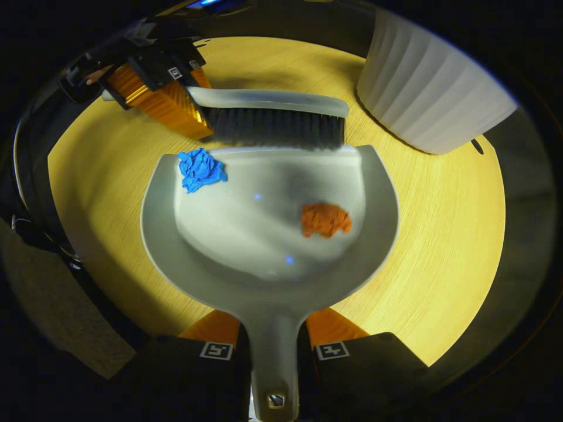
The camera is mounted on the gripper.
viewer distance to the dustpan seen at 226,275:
14.6 cm
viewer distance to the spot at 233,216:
16.7 cm
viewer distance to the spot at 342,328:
8.4 cm
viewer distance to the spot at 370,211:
16.0 cm
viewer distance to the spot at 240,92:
12.5 cm
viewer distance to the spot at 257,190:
17.4 cm
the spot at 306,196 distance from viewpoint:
17.2 cm
